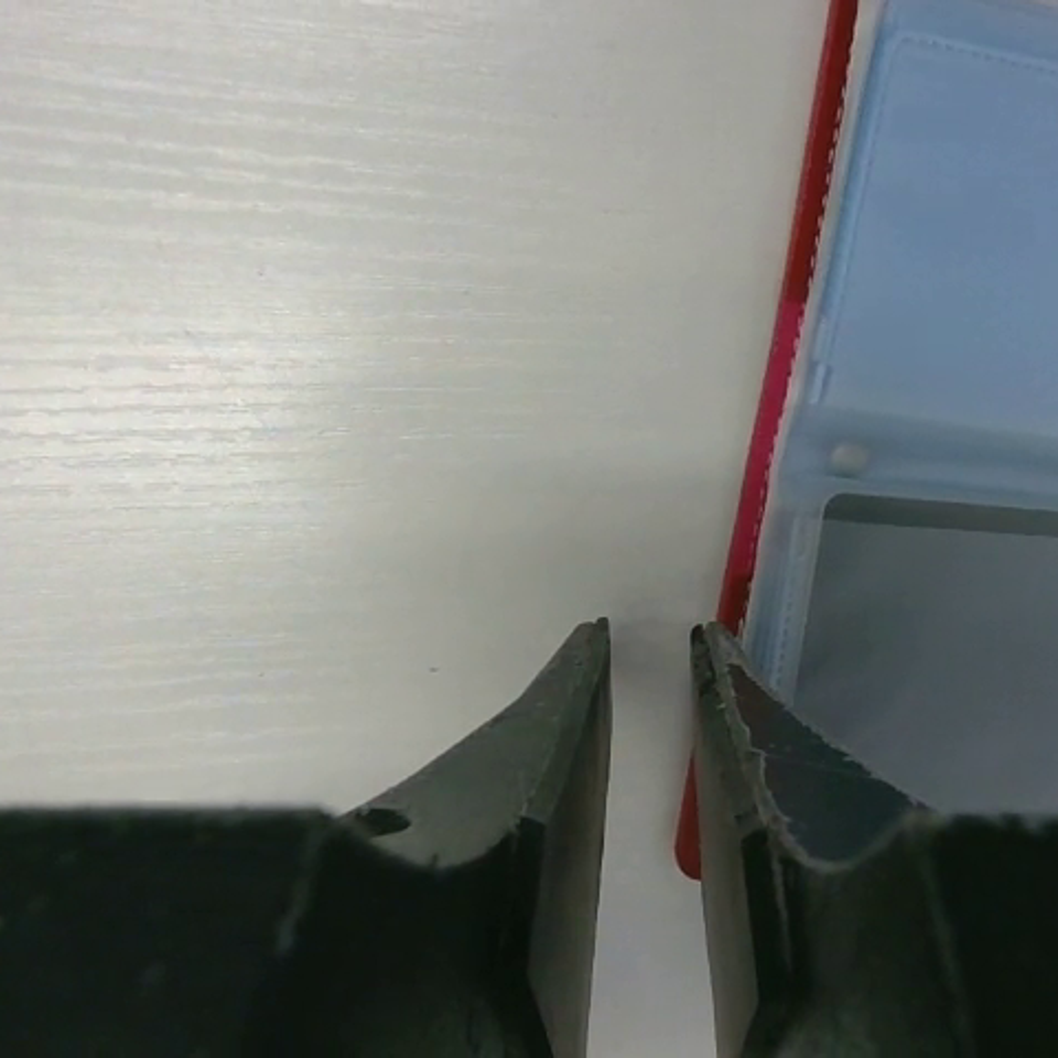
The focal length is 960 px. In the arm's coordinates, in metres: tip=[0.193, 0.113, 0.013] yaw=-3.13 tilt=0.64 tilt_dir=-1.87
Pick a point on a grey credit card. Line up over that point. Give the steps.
Grey credit card: pixel (1030, 640)
Where the gripper would land: (639, 624)
Error right in the picture ≈ 0.064 m
Error up in the picture ≈ -0.004 m
Picture right, in the arm's axes = (cos(yaw), sin(yaw)) = (cos(-3.13), sin(-3.13)) = (-1.000, -0.012)
Picture up, in the arm's axes = (-sin(yaw), cos(yaw)) = (0.012, -1.000)
Move = error right × picture right + error up × picture up = 0.064 × (-1.000, -0.012) + (-0.004) × (0.012, -1.000) = (-0.064, 0.003) m
Goal = tip + move = (0.193, 0.113) + (-0.064, 0.003) = (0.129, 0.116) m
Distance to move = √((-0.064)² + 0.003²) = 0.064 m
Already lined up (within 0.02 m)? 0.064 ≥ 0.02, so no
